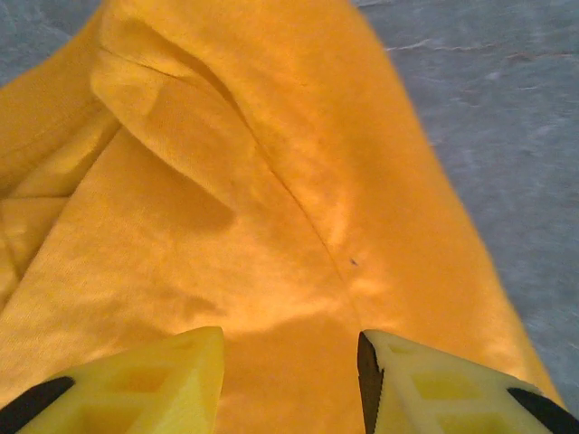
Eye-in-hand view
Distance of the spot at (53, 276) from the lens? 12.2 cm from the camera.
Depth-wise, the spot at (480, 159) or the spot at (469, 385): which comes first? The spot at (469, 385) is closest.
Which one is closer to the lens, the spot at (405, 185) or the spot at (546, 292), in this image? Should be the spot at (405, 185).
